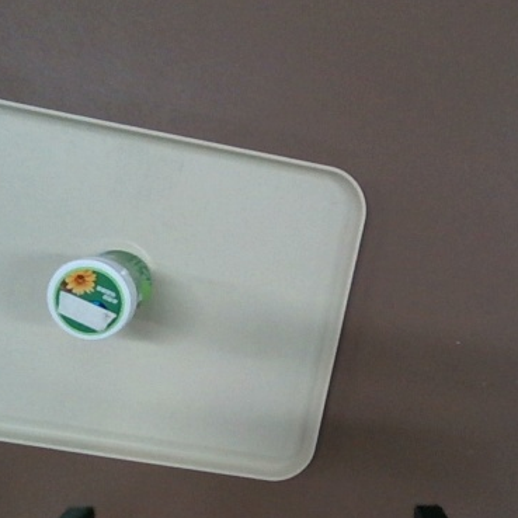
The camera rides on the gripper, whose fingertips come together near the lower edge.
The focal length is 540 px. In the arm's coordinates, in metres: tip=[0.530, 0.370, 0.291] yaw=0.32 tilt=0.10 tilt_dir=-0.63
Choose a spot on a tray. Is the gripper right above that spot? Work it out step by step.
Tray: at (243, 336)
Spot straight below the gripper: (259, 312)
Offset right in the picture: about -0.014 m
Offset up in the picture: about -0.020 m
Picture right, in the arm's axes = (cos(yaw), sin(yaw)) = (cos(0.32), sin(0.32)) = (0.949, 0.315)
Picture up, in the arm's axes = (-sin(yaw), cos(yaw)) = (-0.315, 0.949)
Move = offset right * picture right + offset up * picture up = -0.014 * (0.949, 0.315) + (-0.020) * (-0.315, 0.949) = (-0.007, -0.023) m
New position = tip + move = (0.530, 0.370) + (-0.007, -0.023) = (0.523, 0.347) m
Distance to move = sqrt((-0.007)^2 + (-0.023)^2) = 0.024 m
Lined up (within 0.02 m)? 0.024 >= 0.02, so no
